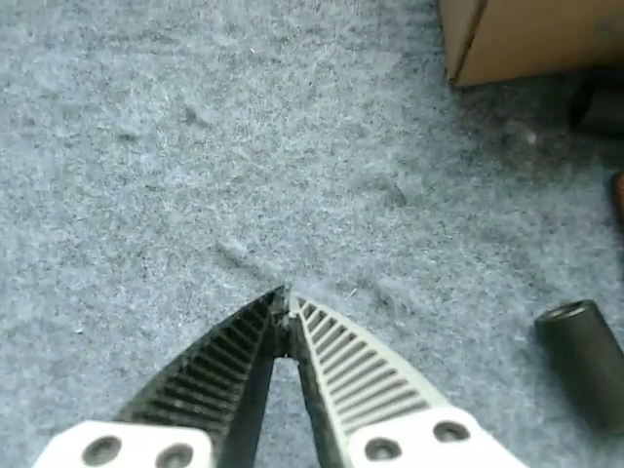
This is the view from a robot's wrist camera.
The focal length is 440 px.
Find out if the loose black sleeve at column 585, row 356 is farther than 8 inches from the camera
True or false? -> False.
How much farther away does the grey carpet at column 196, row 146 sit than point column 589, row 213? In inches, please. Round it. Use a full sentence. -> Behind point column 589, row 213, at a greater camera distance, sits the grey carpet at column 196, row 146, by 1 inch.
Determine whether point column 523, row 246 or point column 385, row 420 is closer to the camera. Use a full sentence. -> Of point column 523, row 246 and point column 385, row 420, the lower depth value goes to point column 385, row 420.
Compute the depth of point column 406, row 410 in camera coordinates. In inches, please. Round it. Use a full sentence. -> The z-distance from the camera to point column 406, row 410 is 3 inches.
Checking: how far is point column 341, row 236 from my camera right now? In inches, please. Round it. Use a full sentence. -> The estimated depth of point column 341, row 236 from the camera is 6 inches.
